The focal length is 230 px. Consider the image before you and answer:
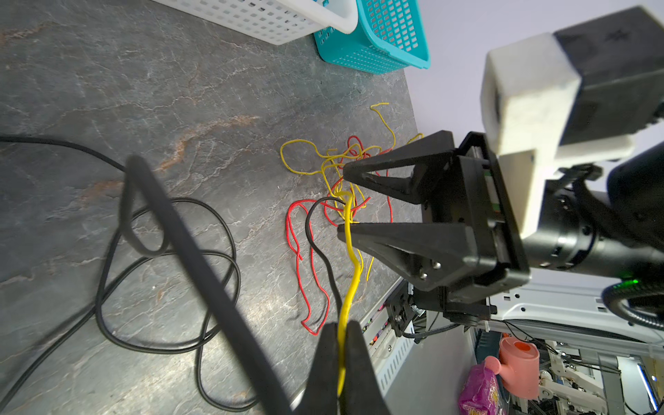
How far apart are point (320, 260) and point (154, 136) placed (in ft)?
0.726

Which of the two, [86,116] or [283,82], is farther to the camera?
[283,82]

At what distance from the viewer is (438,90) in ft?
2.092

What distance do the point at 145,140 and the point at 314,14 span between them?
0.182 m

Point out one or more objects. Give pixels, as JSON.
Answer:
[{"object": "thin black strand", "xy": [307, 227]}, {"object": "yellow cable", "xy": [352, 288]}]

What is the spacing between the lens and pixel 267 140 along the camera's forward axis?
0.287 m

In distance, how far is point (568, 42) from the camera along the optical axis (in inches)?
3.08

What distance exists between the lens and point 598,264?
147 mm

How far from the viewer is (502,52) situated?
3.54 inches

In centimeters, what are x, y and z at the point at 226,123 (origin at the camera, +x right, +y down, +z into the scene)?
(-11.8, -8.1, 25.1)

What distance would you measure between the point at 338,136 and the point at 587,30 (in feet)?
1.067

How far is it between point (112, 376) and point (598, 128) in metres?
0.297

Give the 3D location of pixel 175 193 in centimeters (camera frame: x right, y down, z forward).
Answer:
(-14.4, -0.9, 20.9)

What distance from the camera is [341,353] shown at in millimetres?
76

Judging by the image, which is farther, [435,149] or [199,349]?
[199,349]

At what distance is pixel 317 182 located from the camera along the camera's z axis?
0.338m

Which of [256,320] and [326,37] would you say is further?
[326,37]

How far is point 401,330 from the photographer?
0.435 metres
